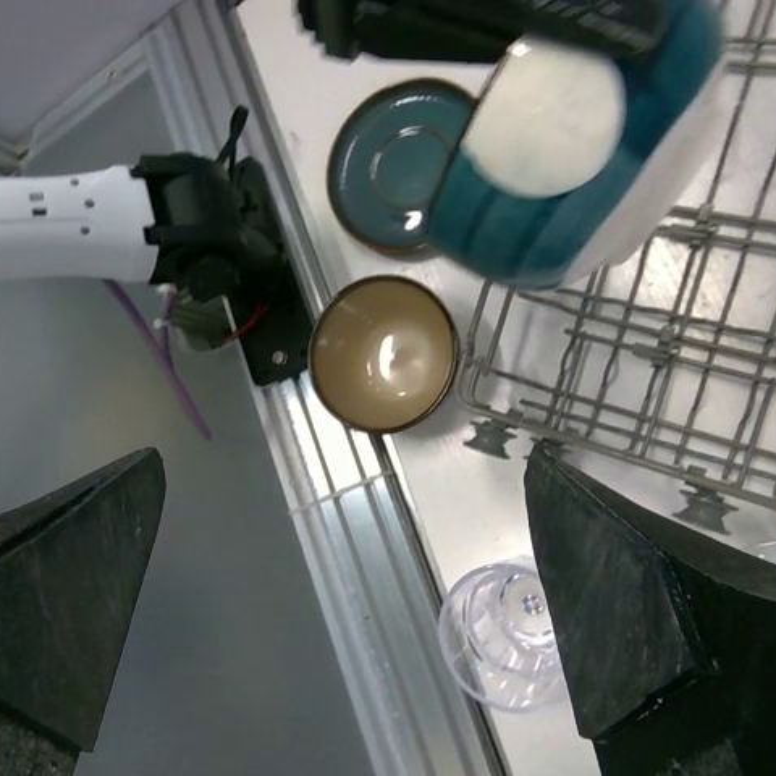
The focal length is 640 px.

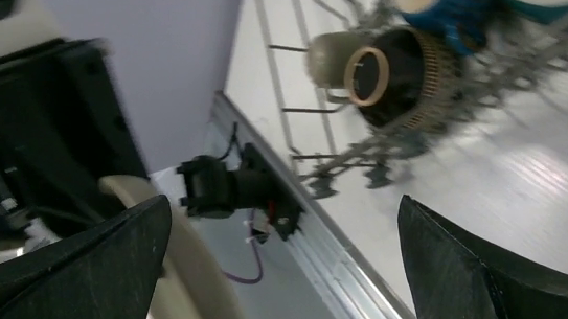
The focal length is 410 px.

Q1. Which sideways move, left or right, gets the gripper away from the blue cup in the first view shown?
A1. left

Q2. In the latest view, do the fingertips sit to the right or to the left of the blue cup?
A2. left

